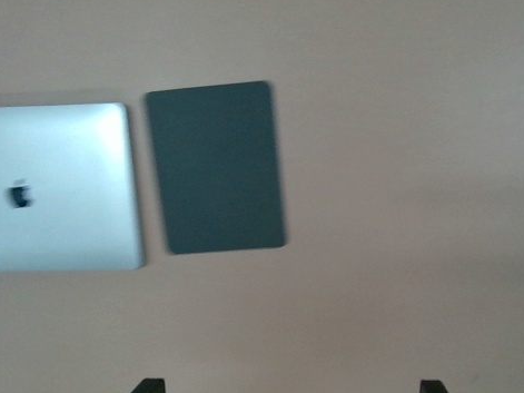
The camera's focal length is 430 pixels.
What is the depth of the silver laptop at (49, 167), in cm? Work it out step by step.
Physical size ≈ 21.1 cm
Opposite edges: (48, 105), (51, 268)
Apparent size = √((51 − 48)² + (268 − 105)²) = 163 px
Distance = focal length × physical size ÷ apparent size = 430 × 21.1 ÷ 163 = 55.7 cm
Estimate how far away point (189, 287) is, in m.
0.582
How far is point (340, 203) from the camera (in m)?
0.551
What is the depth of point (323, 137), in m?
0.534
